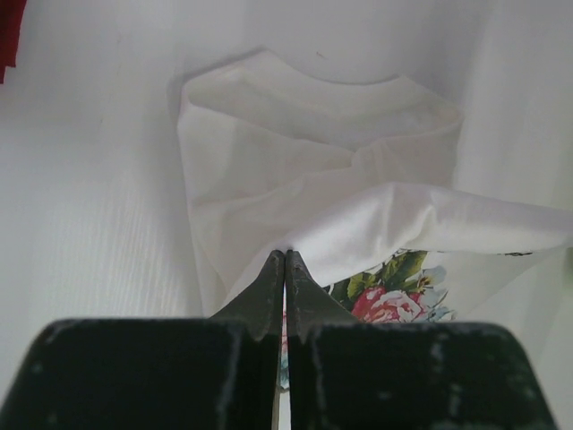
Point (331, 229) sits 6.3 inches from the camera.
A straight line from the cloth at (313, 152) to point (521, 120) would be 10.4 inches long.
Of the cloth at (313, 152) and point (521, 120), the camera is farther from point (521, 120).
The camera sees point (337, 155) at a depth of 12.1 inches.
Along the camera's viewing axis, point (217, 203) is 10.8 inches out.
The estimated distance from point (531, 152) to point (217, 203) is 14.6 inches.
